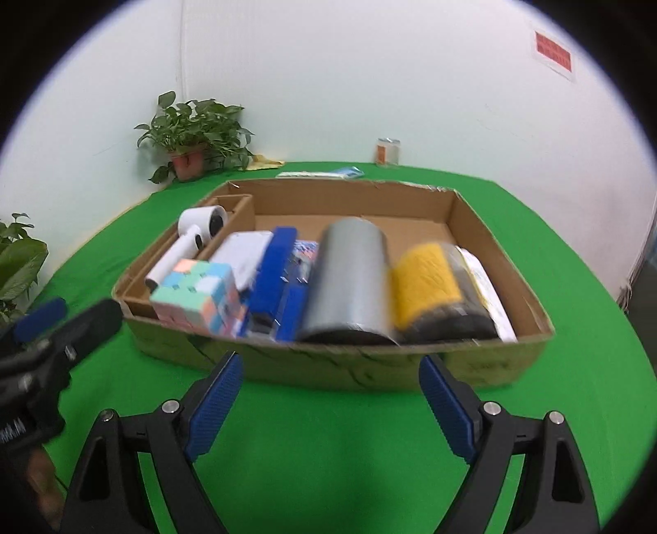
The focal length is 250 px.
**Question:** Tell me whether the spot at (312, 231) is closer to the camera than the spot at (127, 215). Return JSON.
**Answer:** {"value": true}

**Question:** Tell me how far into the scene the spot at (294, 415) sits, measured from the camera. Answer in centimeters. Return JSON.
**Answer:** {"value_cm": 19.3}

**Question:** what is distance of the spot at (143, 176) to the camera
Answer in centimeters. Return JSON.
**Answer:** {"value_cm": 68.6}

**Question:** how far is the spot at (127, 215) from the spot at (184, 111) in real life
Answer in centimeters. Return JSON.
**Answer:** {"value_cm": 41.1}

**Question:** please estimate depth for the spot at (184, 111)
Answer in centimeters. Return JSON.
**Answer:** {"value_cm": 61.8}

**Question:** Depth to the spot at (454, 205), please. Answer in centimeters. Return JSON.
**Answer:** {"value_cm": 40.7}

